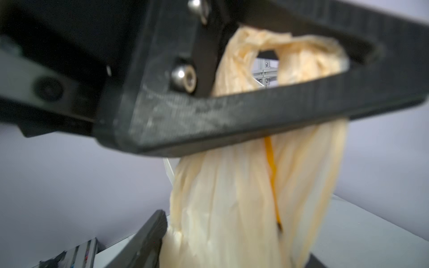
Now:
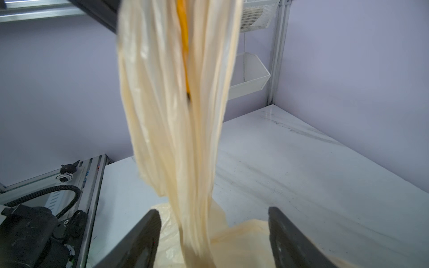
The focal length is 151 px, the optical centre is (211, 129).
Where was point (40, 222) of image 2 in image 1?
moved
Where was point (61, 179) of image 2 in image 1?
out of view
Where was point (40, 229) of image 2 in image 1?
moved
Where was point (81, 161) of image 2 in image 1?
[65, 251]
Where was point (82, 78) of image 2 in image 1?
[88, 157]
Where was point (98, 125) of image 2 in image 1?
[94, 203]
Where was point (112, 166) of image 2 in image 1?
[104, 254]
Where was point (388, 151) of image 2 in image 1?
[387, 202]
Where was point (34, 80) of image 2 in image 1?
[37, 164]
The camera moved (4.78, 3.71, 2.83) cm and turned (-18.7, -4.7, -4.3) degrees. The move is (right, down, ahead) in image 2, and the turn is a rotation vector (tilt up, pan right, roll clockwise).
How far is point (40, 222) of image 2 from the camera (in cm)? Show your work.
In image 1: it moved, so can't triangulate
Depth by eye ≈ 24.3 cm
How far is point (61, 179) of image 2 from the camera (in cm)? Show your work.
In image 1: out of view, so can't triangulate
Depth by eye ≈ 44.3 cm
